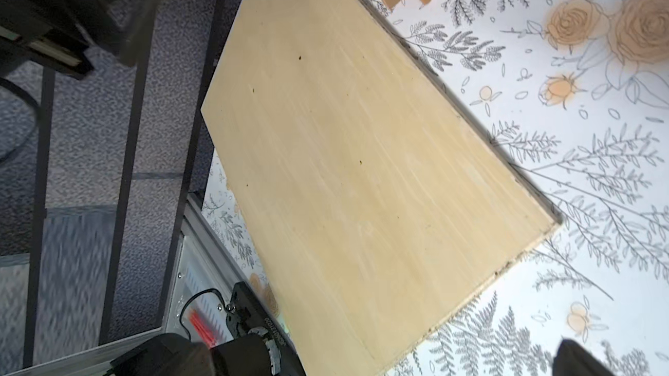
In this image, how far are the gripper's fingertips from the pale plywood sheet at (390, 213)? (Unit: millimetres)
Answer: 204 mm
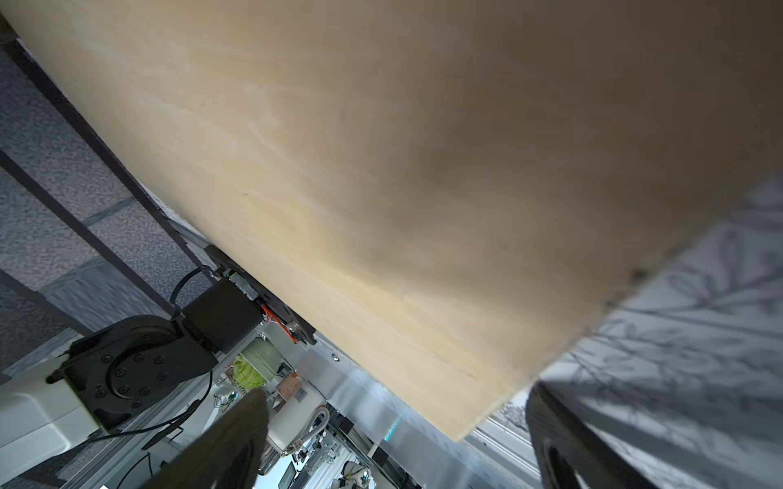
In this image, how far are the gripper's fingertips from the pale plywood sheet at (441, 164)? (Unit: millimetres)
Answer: 77 mm
